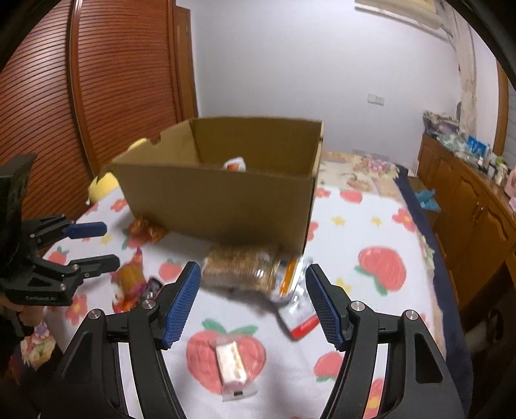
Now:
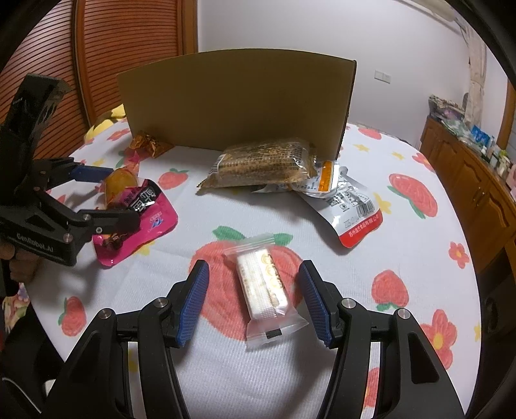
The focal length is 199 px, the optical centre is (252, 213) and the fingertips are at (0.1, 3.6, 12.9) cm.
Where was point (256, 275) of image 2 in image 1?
[227, 359]
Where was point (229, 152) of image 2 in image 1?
[212, 256]
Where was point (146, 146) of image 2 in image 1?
[145, 231]
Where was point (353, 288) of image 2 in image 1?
[300, 367]
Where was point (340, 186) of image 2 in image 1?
[298, 288]
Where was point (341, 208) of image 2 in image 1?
[295, 308]
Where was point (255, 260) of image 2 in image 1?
[227, 350]
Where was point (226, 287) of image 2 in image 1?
[210, 362]
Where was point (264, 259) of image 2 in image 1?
[233, 350]
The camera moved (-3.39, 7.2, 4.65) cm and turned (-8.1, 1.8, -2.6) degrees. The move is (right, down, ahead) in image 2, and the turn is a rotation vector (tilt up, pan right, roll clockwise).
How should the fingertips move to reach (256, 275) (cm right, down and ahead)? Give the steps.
In image 1: (227, 359)
Lens distortion: too large to triangulate
Estimated depth ≈ 10.7 cm
Right of the camera ≈ 0.2 cm
Down from the camera ≈ 3.5 cm
From the fingertips = (right, down, depth) - fingertips = (0.2, 3.5, 10.7) - (0.1, 3.6, 12.9) = (0.1, -0.1, -2.2) cm
Would the fingertips close on that exact spot? yes
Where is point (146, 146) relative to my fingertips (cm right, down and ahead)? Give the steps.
In image 1: (145, 231)
Lens distortion: too large to triangulate
Estimated depth ≈ 23.8 cm
Right of the camera ≈ -14.8 cm
Down from the camera ≈ -9.4 cm
From the fingertips = (right, down, depth) - fingertips = (-14.8, -9.4, 23.8) - (0.1, 3.6, 12.9) = (-14.9, -13.0, 10.9) cm
Would the fingertips close on that exact spot? no
